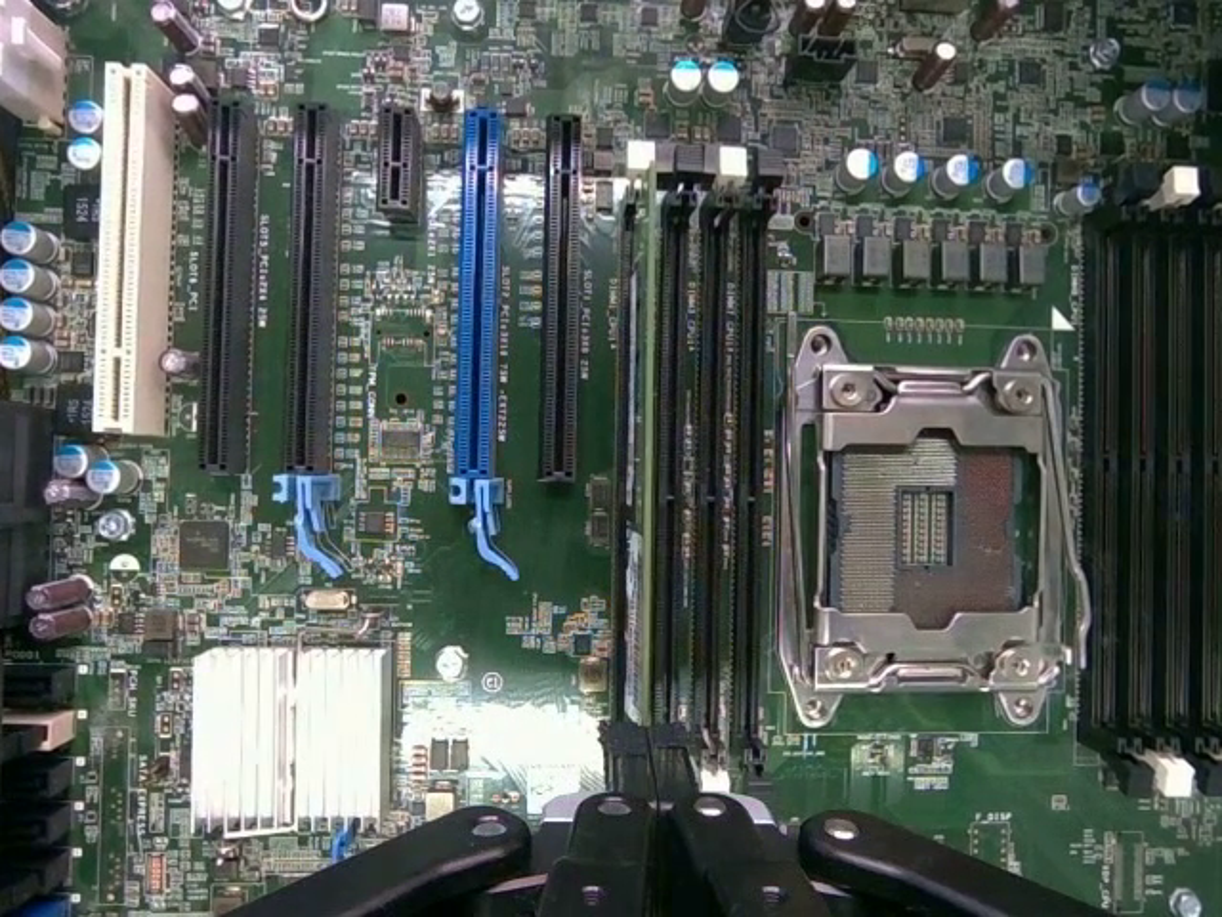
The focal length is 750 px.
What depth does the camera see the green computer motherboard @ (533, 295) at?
19.4cm.

